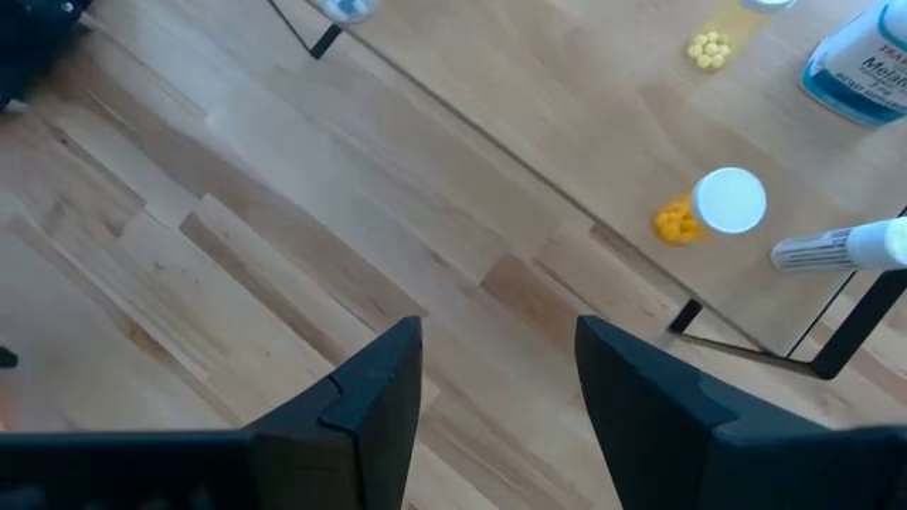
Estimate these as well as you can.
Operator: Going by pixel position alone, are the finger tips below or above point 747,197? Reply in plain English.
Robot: In the frame, the finger tips are below point 747,197.
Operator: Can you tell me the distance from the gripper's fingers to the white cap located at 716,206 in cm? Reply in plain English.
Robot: Straight-line range from the fingertips to the white cap located at 716,206: 12 centimeters.
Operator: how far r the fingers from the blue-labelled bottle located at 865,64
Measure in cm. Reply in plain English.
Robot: The Euclidean distance from the gripper fingertips to the blue-labelled bottle located at 865,64 is 22 centimeters.
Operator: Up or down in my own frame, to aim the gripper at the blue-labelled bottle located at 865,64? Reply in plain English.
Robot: For pointing at the blue-labelled bottle located at 865,64, the required vertical shift in the end effector's frame is up.
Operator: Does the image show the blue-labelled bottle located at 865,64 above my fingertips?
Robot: Yes.
